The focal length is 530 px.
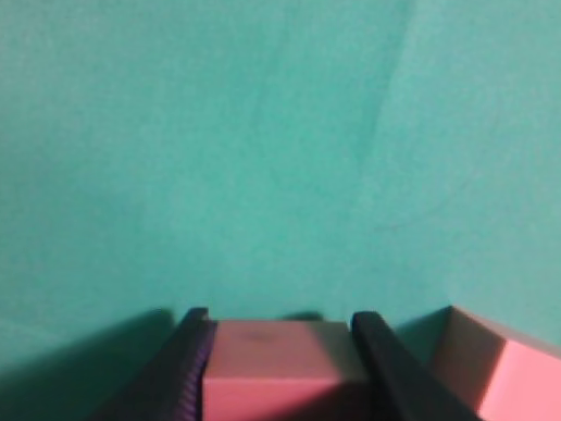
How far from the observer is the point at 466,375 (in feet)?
0.394

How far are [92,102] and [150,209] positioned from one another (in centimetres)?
3.0

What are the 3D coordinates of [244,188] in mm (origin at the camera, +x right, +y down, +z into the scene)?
(-9, -5, 134)

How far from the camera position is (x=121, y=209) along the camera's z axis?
5.26 inches

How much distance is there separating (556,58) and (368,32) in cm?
4.8

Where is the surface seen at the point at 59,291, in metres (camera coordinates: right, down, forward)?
(-0.055, 0.020, 0.134)

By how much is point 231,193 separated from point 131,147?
0.089 ft

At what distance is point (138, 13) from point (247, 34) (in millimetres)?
27

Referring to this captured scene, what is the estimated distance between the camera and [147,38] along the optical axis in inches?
5.17

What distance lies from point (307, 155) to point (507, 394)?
69 mm

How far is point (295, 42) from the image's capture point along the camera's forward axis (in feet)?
0.434

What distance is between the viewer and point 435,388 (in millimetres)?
87

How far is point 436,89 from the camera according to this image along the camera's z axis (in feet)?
0.439

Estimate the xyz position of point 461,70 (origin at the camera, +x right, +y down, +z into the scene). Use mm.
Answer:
(46, -35, 133)

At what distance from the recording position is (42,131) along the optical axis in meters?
0.132

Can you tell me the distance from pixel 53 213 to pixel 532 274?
12.2cm

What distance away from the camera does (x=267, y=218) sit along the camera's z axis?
13.5cm

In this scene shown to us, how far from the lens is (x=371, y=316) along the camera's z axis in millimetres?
112
